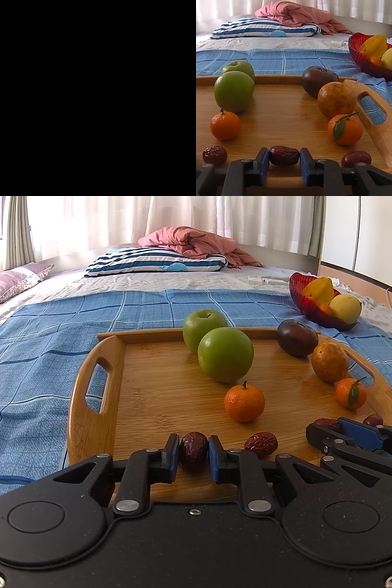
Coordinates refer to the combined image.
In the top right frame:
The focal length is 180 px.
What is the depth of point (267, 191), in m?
0.134
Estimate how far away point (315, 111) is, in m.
0.263
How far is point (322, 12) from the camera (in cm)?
125.0
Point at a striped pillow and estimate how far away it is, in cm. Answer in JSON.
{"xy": [262, 28], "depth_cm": 103.5}
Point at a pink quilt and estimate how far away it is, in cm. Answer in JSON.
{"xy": [298, 13], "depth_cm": 102.1}
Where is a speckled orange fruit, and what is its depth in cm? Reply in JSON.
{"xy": [336, 100], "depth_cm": 22.0}
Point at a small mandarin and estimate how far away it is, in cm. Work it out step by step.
Position in the image: (225, 125)
Opposite edges: (225, 110), (225, 140)
Apparent span = 140 - 110 = 30 px
Real span ≈ 3.4 cm
Distance = focal length * real span / apparent span = 180 * 3.4 / 30 = 20.4 cm
